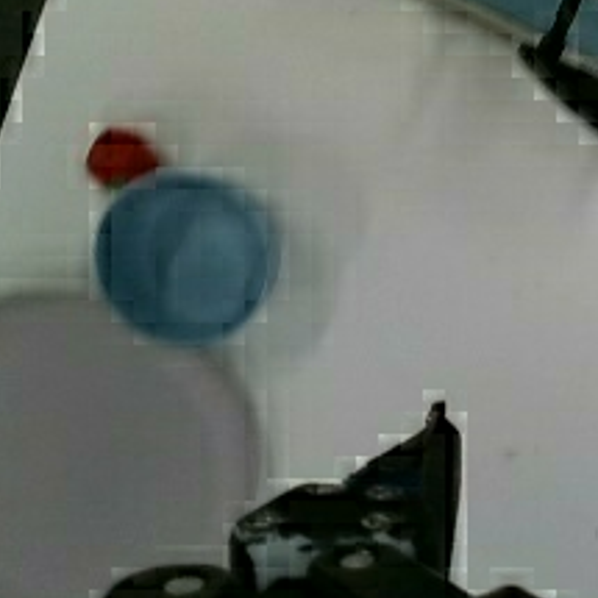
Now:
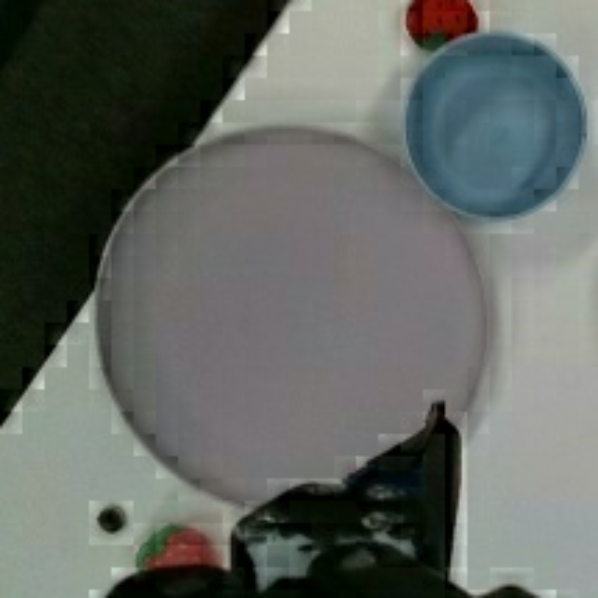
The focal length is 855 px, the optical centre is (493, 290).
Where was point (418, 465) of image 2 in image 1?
on the gripper
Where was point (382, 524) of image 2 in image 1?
on the gripper
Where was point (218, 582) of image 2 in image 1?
on the gripper
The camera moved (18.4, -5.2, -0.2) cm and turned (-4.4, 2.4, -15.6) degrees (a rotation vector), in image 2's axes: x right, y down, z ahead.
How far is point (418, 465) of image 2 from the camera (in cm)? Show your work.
In image 1: it moves with the camera, so can't triangulate
Depth: about 13.1 cm
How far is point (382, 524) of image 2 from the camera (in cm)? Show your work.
In image 1: it moves with the camera, so can't triangulate
Depth: about 11.2 cm
